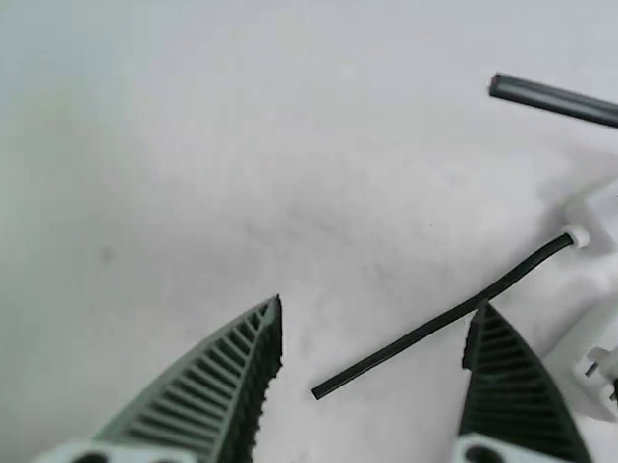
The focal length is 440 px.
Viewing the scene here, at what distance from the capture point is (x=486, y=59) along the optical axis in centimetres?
24.1

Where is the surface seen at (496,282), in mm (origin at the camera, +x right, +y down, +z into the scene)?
(88, 24, 208)

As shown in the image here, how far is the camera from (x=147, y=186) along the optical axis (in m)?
0.220

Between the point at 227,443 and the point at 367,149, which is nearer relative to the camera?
the point at 227,443

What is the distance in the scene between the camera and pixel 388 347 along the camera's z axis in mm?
200

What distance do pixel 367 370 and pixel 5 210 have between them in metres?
0.189

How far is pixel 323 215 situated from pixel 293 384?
79 mm

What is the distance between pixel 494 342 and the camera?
10.8 cm

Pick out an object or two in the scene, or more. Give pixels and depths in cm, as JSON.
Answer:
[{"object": "loose lead", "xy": [435, 324], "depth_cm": 20.2}]

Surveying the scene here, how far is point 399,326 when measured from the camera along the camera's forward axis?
0.203 m

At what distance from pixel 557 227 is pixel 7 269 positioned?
26.3 cm

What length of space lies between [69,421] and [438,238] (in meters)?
0.184

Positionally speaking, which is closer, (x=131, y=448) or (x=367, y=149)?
(x=131, y=448)

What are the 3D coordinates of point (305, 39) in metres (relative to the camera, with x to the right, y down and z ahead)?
(-0.002, -0.105, 0.244)

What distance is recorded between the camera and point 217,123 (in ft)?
0.754

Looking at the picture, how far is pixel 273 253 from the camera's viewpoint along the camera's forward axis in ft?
0.693

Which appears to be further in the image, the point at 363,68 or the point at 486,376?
the point at 363,68

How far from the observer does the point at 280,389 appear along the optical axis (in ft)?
0.640
